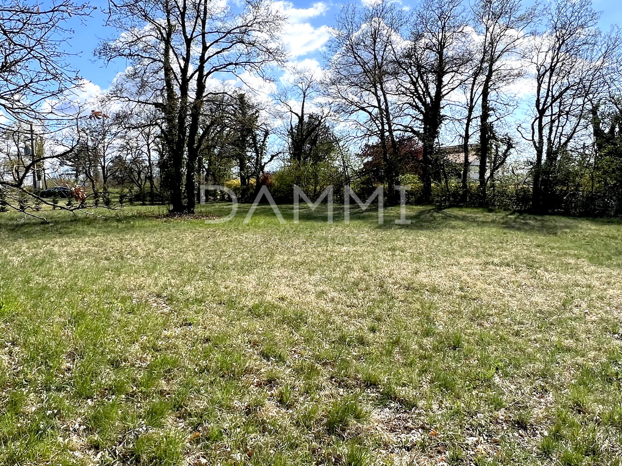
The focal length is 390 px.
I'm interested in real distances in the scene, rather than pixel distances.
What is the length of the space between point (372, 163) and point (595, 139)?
13.4 m

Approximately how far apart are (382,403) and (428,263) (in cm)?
679

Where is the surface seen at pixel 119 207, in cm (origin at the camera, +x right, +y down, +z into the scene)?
(-248, -35, 504)

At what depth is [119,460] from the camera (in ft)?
10.1

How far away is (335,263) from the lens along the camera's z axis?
1004 cm

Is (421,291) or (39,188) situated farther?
(421,291)

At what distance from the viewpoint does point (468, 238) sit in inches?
582

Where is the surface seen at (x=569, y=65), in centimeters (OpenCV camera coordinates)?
(1555, -1025, 2357)

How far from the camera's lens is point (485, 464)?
325 cm

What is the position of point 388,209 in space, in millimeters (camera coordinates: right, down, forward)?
(4810, -1598, 24854)

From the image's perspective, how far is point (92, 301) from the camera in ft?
20.5

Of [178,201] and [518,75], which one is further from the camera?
[518,75]

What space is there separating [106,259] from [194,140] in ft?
35.3

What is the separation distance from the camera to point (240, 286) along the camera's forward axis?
7723mm

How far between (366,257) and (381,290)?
3092 mm

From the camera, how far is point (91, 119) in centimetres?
381

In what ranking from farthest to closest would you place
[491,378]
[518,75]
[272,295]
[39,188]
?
[518,75] → [272,295] → [491,378] → [39,188]

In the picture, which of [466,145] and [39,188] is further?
[466,145]

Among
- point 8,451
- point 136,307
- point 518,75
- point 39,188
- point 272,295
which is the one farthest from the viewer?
point 518,75

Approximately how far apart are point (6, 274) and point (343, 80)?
24.6m

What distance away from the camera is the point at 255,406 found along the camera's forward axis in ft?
12.9

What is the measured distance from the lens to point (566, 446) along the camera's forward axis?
349 centimetres

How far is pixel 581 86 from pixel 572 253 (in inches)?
660
